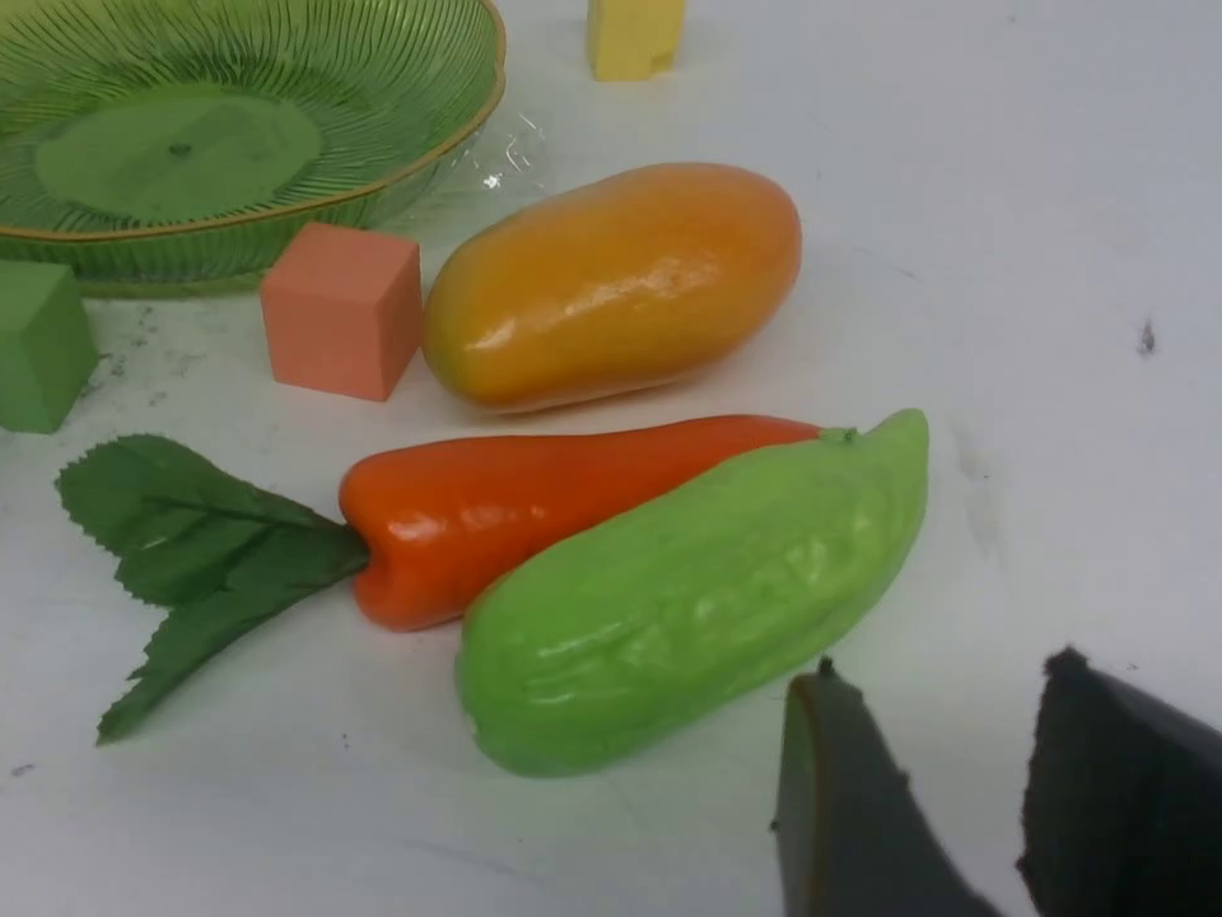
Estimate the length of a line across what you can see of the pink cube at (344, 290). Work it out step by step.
Real size ≈ 4.7 cm
Edge pixels: (327, 392), (355, 230)
Size in pixels = √((355 - 327)² + (392 - 230)²) = 164 px
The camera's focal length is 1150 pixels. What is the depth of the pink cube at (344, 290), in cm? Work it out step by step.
Distance = focal length × real size / size in pixels = 1150 × 4.7 / 164 = 33.0 cm
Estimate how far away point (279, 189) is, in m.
0.421
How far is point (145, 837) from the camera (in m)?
0.237
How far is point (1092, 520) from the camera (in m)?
0.305
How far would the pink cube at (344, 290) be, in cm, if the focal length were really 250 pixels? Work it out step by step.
Distance = focal length × real size / size in pixels = 250 × 4.7 / 164 = 7.2 cm
